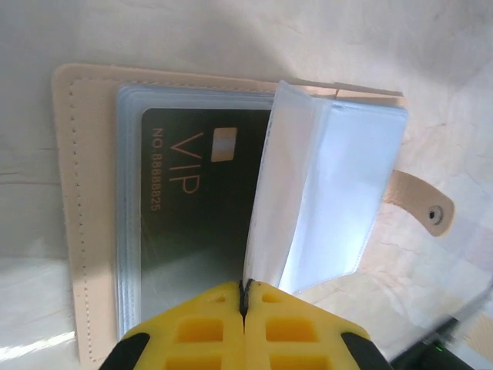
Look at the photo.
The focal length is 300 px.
Which image direction, right or left, takes a centred tool away from the pale tan edging at (65, 193)?
Answer:
Right
To widen the gap between the dark grey card at (192, 208) and the pale tan edging at (65, 193) by moving only the dark grey card at (192, 208), should it be shoved left or right in the image?
Answer:
Right
